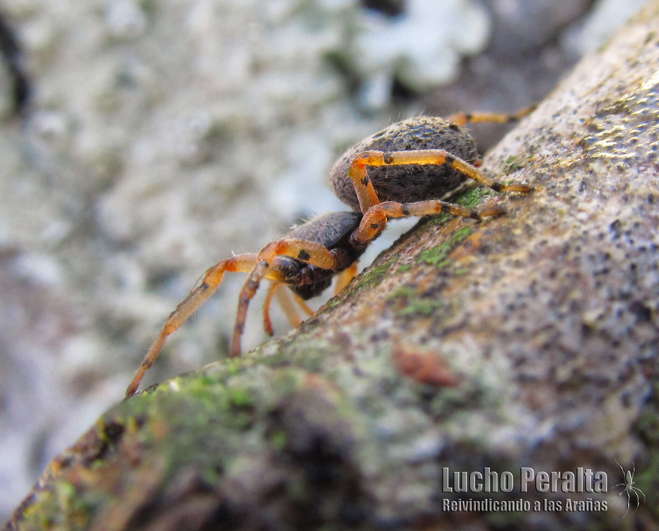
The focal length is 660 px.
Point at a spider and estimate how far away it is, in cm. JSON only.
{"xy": [343, 236], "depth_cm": 2.2}
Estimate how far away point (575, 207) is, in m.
0.015
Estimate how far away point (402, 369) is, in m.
0.013
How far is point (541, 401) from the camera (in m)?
0.013
